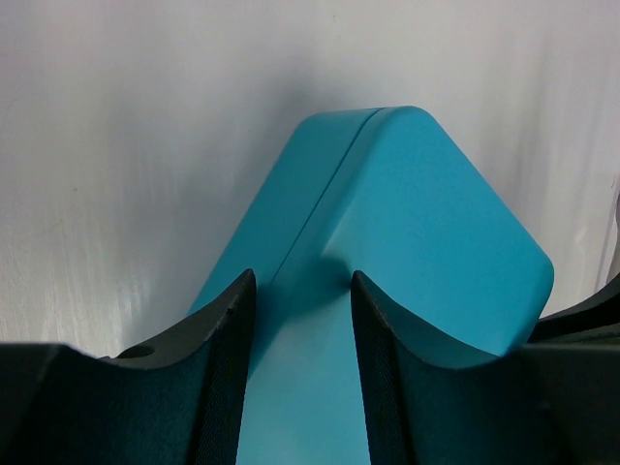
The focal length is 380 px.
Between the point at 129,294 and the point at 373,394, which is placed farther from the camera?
the point at 129,294

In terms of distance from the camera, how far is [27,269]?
0.15 metres

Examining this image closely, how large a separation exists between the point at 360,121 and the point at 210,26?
0.08 m

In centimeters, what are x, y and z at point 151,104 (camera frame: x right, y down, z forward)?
(-6.7, -5.5, 15.9)

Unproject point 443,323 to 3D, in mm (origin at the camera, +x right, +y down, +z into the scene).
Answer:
(66, 44, 189)

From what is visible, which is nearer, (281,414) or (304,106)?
(281,414)

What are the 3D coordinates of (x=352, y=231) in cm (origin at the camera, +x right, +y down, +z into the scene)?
(1.5, -0.1, 14.3)

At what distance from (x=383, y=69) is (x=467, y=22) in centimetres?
8.3

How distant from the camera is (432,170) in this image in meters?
0.16

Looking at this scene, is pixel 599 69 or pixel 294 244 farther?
pixel 599 69

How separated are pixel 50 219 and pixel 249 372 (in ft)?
0.32

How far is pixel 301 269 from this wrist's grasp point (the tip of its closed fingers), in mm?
13

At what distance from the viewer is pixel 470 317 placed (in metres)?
0.20

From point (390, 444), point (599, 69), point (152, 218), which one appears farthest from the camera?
point (599, 69)

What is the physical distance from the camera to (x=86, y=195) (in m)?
0.15

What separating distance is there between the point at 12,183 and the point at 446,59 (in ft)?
0.81

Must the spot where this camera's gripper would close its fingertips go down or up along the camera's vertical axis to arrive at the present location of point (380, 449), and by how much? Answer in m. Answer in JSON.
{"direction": "down", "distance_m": 0.033}

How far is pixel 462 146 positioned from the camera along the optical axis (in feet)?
0.89

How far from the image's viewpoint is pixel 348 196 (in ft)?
0.46

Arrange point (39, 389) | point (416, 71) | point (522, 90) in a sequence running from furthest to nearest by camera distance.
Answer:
point (522, 90) → point (416, 71) → point (39, 389)

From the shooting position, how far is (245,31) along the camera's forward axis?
17.4 cm

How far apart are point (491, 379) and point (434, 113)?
237 mm

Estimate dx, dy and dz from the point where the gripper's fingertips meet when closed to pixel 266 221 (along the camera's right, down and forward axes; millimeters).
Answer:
(-16, -24, 19)

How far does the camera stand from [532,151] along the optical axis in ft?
1.06

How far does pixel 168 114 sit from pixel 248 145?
39mm

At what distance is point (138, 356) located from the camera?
0.07m

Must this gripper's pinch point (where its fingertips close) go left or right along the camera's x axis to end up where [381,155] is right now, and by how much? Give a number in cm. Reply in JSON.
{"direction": "right", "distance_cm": 3.0}
